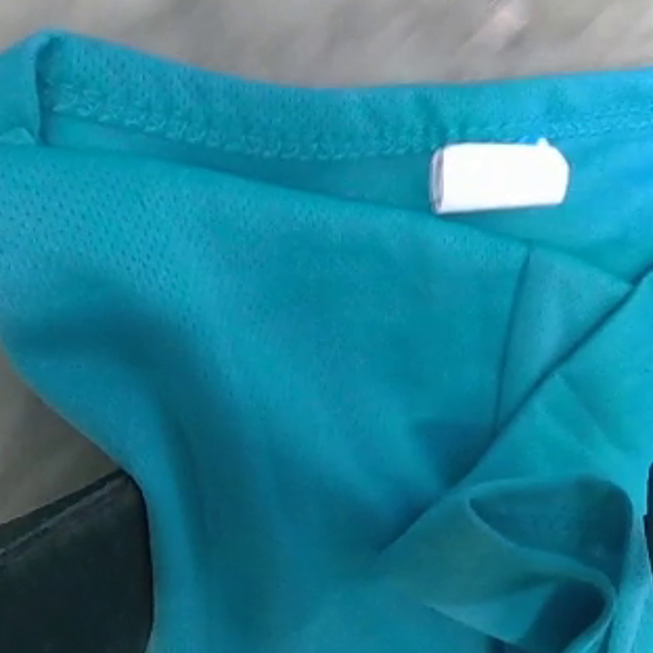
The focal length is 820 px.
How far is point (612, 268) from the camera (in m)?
0.178
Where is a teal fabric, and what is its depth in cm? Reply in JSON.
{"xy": [390, 415], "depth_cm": 16.1}
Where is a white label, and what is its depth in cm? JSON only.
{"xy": [474, 174], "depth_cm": 16.0}
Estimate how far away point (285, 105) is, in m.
0.144
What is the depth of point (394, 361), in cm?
16.0
